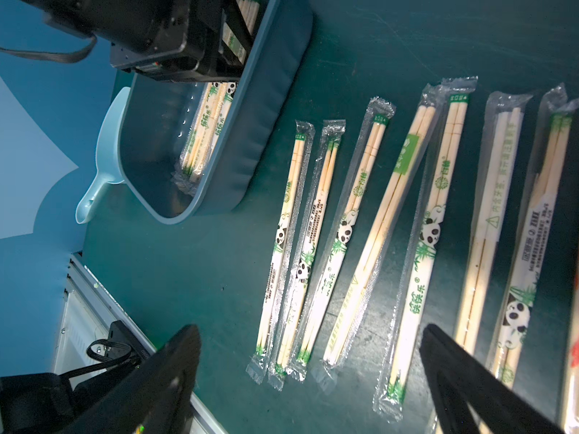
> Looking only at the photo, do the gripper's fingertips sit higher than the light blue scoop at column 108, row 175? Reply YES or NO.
NO.
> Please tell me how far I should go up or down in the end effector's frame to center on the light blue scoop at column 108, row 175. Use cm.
3.7 centimeters down.
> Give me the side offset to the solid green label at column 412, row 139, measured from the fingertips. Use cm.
7.7 centimeters right.
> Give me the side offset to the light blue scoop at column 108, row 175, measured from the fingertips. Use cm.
30.5 centimeters left.
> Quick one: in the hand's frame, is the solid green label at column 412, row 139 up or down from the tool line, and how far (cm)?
5.1 centimeters up.
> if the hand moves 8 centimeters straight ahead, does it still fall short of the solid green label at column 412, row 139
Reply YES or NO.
YES.
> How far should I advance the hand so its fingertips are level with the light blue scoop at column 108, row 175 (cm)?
29.2 centimeters.
